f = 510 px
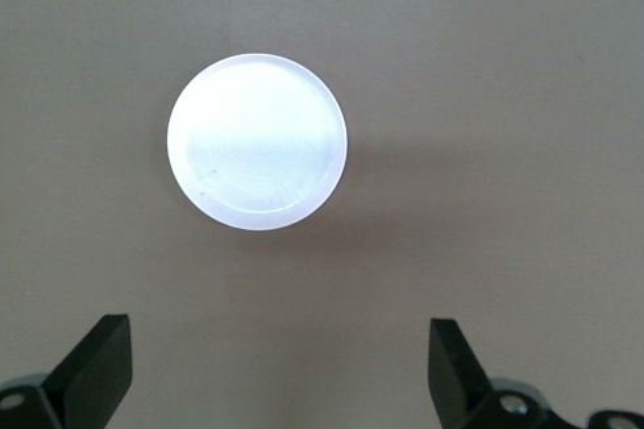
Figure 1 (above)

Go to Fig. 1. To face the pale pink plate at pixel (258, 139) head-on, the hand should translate 5 cm to the left and 2 cm up.
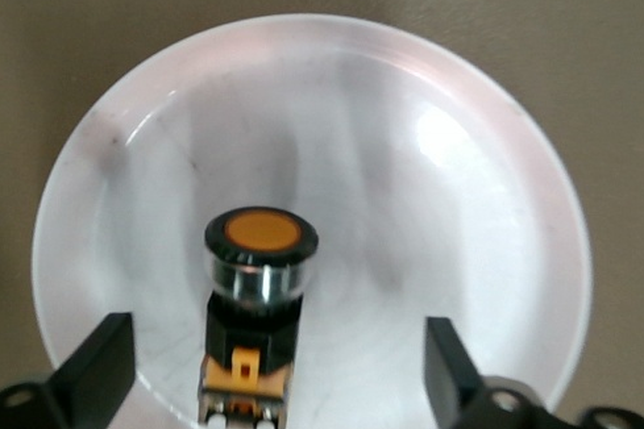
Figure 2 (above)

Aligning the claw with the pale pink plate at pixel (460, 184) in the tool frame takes 6 cm to the right and 5 cm up.
